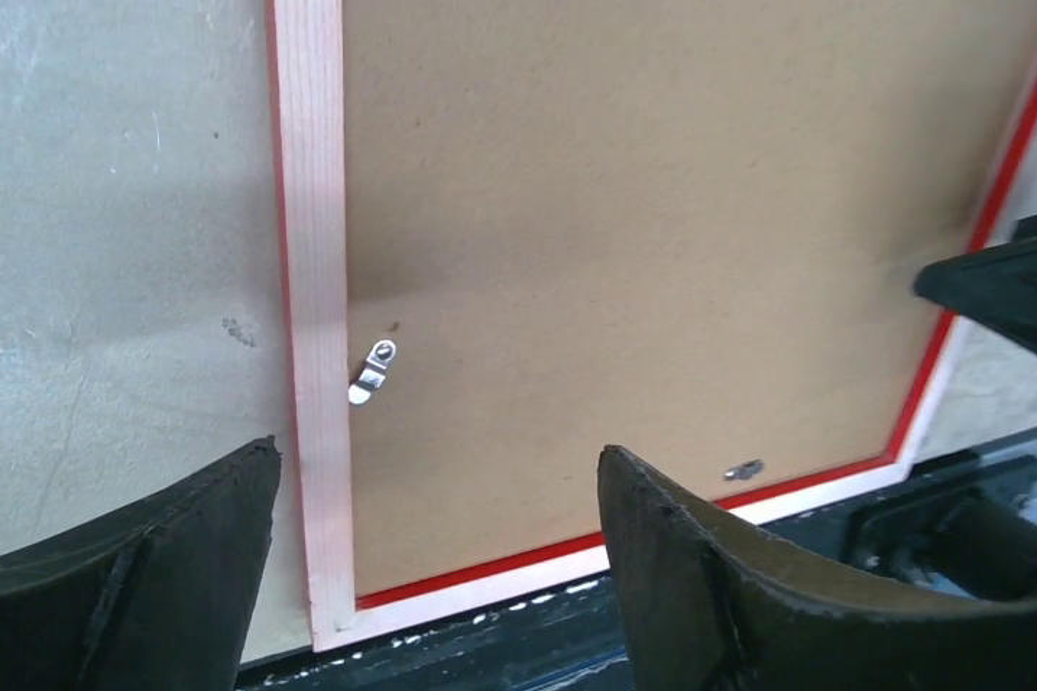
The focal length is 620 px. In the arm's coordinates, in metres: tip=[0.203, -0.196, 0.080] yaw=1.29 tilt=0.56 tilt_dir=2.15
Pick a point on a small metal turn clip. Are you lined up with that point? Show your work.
Small metal turn clip: at (370, 373)
Going straight down, the gripper lands at: (367, 345)
Error right in the picture ≈ 0.001 m
Error up in the picture ≈ -0.011 m
Picture right, in the arm's axes = (cos(yaw), sin(yaw)) = (cos(1.29), sin(1.29)) = (0.277, 0.961)
Picture up, in the arm's axes = (-sin(yaw), cos(yaw)) = (-0.961, 0.277)
Move = error right · picture right + error up · picture up = 0.001 · (0.277, 0.961) + (-0.011) · (-0.961, 0.277) = (0.011, -0.002) m
Goal = tip + move = (0.203, -0.196) + (0.011, -0.002) = (0.214, -0.198) m
Distance to move = √(0.011² + (-0.002)²) = 0.011 m
Lined up (within 0.02 m)? 0.011 < 0.02, so yes
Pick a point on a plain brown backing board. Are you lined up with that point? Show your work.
Plain brown backing board: at (647, 217)
Going straight down, the gripper lands at: (367, 345)
Error right in the picture ≈ 0.107 m
Error up in the picture ≈ 0.035 m
Picture right, in the arm's axes = (cos(yaw), sin(yaw)) = (cos(1.29), sin(1.29)) = (0.277, 0.961)
Picture up, in the arm's axes = (-sin(yaw), cos(yaw)) = (-0.961, 0.277)
Move = error right · picture right + error up · picture up = 0.107 · (0.277, 0.961) + 0.035 · (-0.961, 0.277) = (-0.004, 0.113) m
Goal = tip + move = (0.203, -0.196) + (-0.004, 0.113) = (0.199, -0.083) m
Distance to move = √((-0.004)² + 0.113²) = 0.113 m
Lined up (within 0.02 m)? 0.113 ≥ 0.02, so no
